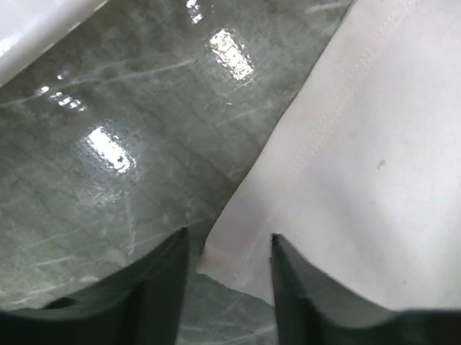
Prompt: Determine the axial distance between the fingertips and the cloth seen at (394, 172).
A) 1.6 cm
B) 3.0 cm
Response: B

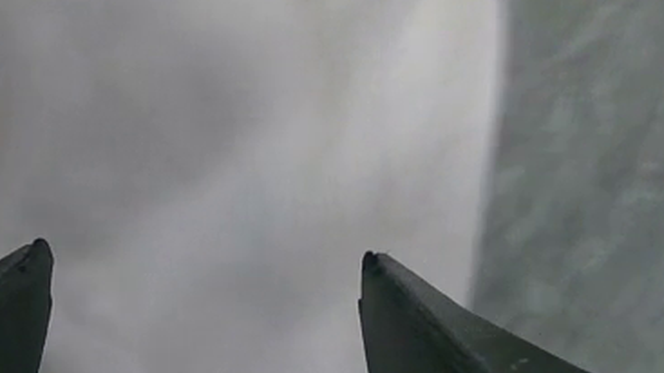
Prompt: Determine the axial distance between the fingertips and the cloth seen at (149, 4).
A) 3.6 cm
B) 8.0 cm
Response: B

